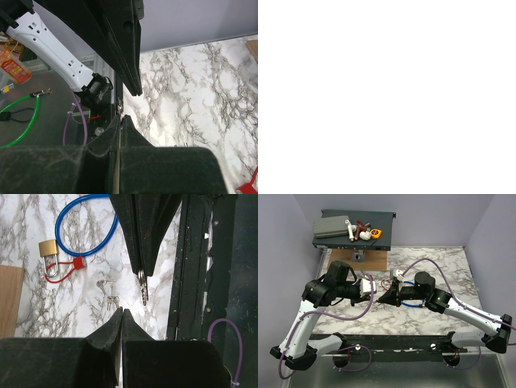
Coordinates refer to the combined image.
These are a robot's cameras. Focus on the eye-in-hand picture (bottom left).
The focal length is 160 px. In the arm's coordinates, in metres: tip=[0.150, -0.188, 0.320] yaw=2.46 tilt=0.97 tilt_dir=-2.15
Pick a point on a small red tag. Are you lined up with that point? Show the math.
Small red tag: at (79, 262)
Where the gripper would land if lowered vertically: (143, 309)
Offset right in the picture ≈ -0.182 m
Offset up in the picture ≈ 0.134 m
Picture right, in the arm's axes = (cos(yaw), sin(yaw)) = (cos(2.46), sin(2.46)) = (-0.777, 0.630)
Picture up, in the arm's axes = (-sin(yaw), cos(yaw)) = (-0.630, -0.777)
Move = offset right * picture right + offset up * picture up = -0.182 * (-0.777, 0.630) + 0.134 * (-0.630, -0.777) = (0.057, -0.219) m
Goal = tip + move = (0.150, -0.188) + (0.057, -0.219) = (0.207, -0.407) m
Distance to move = sqrt(0.057^2 + (-0.219)^2) = 0.226 m
Lined up (within 0.02 m)? 0.226 >= 0.02, so no
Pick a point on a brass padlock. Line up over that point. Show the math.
Brass padlock: at (48, 248)
Where the gripper would land if lowered vertically: (143, 309)
Offset right in the picture ≈ -0.284 m
Offset up in the picture ≈ 0.182 m
Picture right, in the arm's axes = (cos(yaw), sin(yaw)) = (cos(2.46), sin(2.46)) = (-0.777, 0.630)
Picture up, in the arm's axes = (-sin(yaw), cos(yaw)) = (-0.630, -0.777)
Move = offset right * picture right + offset up * picture up = -0.284 * (-0.777, 0.630) + 0.182 * (-0.630, -0.777) = (0.106, -0.320) m
Goal = tip + move = (0.150, -0.188) + (0.106, -0.320) = (0.256, -0.508) m
Distance to move = sqrt(0.106^2 + (-0.320)^2) = 0.337 m
Lined up to begin with (within 0.02 m)? 0.337 >= 0.02, so no
